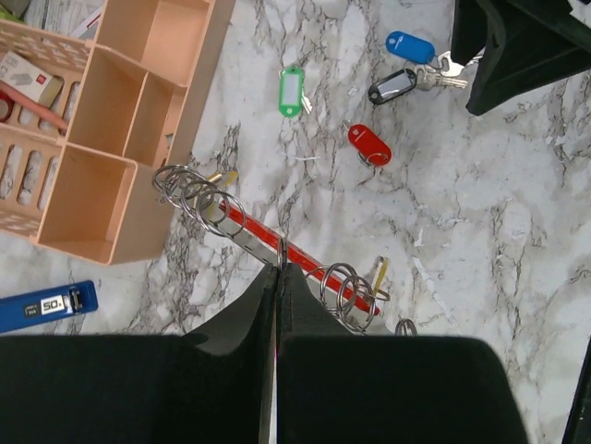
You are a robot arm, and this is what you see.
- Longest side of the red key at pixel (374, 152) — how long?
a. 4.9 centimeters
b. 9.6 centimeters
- a. 4.9 centimeters
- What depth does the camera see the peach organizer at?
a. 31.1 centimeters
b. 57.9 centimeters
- a. 31.1 centimeters
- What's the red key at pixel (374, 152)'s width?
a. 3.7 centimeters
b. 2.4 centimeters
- b. 2.4 centimeters
